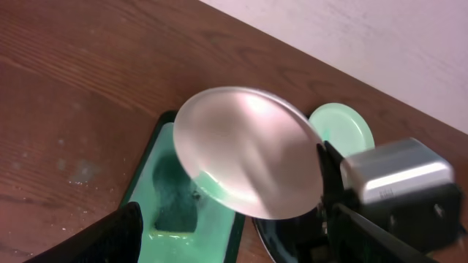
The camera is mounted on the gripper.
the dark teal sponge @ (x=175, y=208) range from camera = 0.381 m
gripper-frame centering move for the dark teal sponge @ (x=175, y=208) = left 0.096 m, down 0.206 m
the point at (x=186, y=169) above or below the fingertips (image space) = above
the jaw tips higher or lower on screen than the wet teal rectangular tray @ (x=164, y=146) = lower
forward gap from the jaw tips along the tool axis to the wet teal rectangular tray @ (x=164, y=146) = 0.288 m
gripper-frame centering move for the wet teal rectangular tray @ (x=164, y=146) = left 0.123 m, down 0.132 m
